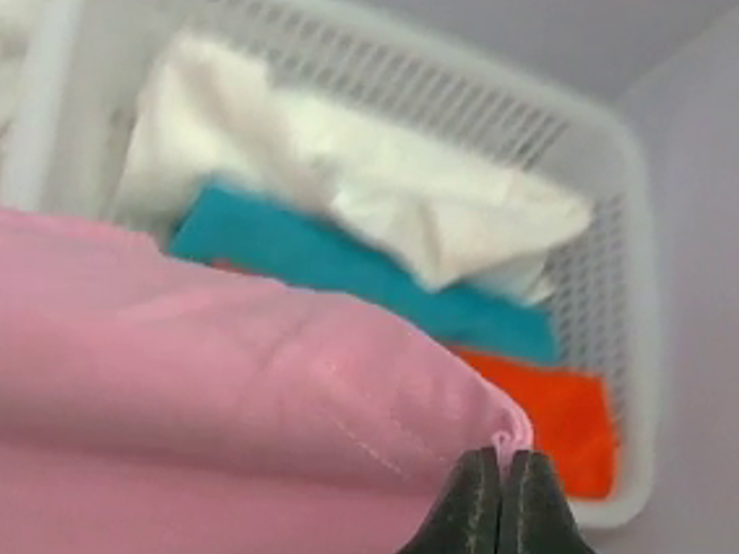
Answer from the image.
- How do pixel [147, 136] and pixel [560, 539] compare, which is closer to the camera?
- Pixel [560, 539].
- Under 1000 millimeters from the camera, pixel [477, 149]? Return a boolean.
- True
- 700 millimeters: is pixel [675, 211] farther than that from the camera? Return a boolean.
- False
